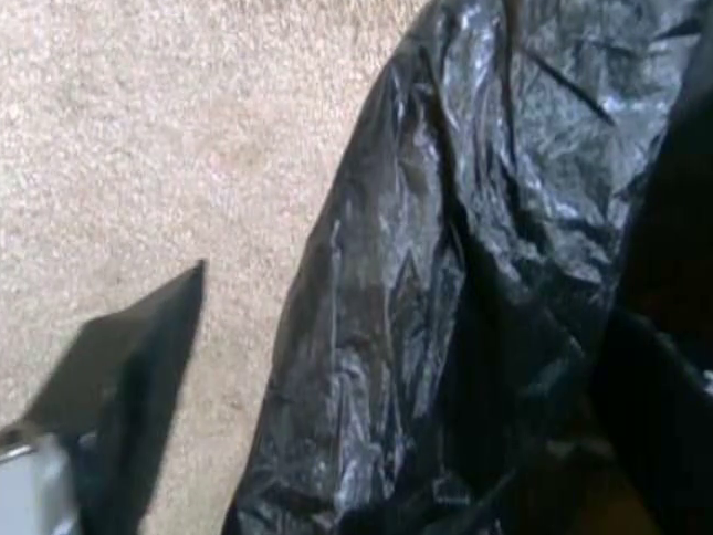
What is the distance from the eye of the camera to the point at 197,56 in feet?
1.042

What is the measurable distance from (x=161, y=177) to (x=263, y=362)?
9.9 cm

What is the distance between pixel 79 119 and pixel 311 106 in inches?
5.20

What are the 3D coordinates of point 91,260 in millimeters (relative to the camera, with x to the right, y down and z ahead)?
(-147, -3, 294)

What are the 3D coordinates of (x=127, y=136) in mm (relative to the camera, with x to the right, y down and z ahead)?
(-129, -55, 304)

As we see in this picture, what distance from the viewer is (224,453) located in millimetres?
312

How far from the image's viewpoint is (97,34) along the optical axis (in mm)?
303

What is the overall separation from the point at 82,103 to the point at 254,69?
3.85 inches

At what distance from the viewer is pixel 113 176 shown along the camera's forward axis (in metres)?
0.300

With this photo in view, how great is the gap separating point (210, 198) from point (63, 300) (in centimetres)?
9.0

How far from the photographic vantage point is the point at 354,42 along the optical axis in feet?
1.134

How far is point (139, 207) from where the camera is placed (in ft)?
0.995

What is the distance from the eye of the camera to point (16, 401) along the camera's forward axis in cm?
28.0

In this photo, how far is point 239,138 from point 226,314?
0.078 meters

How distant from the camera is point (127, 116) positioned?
0.304 metres

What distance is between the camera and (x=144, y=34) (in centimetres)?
31.0

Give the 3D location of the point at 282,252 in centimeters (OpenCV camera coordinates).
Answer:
(-4.5, -0.7, 32.5)

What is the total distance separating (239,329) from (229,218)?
0.162 feet
